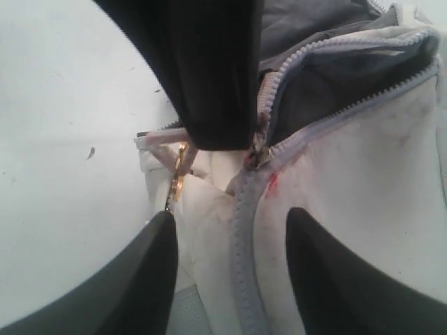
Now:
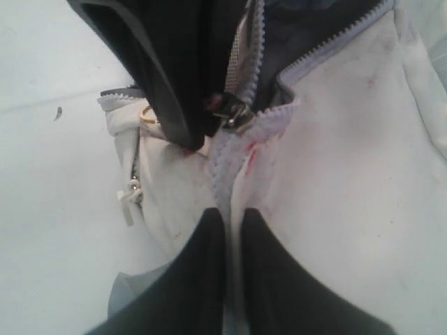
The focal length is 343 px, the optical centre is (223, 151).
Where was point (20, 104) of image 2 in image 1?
[59, 141]
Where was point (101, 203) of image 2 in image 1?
[121, 240]
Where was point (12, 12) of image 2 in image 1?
[61, 59]
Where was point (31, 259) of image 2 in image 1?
[50, 287]
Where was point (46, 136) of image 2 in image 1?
[78, 172]
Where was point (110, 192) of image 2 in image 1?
[130, 230]
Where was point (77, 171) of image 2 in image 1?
[102, 207]
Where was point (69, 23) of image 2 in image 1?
[110, 73]
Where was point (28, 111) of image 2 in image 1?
[65, 148]
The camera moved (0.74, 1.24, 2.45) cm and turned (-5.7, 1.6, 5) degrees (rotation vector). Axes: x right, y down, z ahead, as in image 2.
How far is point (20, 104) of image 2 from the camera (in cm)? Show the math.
Same point in image 1: (59, 141)
Lens distortion: small
With the camera's turn undone = (59, 141) rotated by (5.7, -1.6, -5) degrees = (44, 121)
Parallax in x = 44 − 20 = 24 px
Pixels from centre = 44 − 223 = -179 px
Depth = (focal length × move right − pixels from centre × move ahead) ÷ parallax = (343 × 0.74 − (-179) × 2.45) ÷ 24 = (253.82 − (-438.55)) ÷ 24 = 692.37 ÷ 24 = 28.8 cm
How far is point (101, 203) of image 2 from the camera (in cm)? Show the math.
Same point in image 1: (121, 240)
Lens distortion: small
With the camera's turn undone = (121, 240) rotated by (5.7, -1.6, -5) degrees = (119, 214)
Parallax in x = 119 − 101 = 18 px
Pixels from centre = 119 − 223 = -104 px
Depth = (focal length × move right − pixels from centre × move ahead) ÷ parallax = (343 × 0.74 − (-104) × 2.45) ÷ 18 = (253.82 − (-254.8)) ÷ 18 = 508.62 ÷ 18 = 28.3 cm
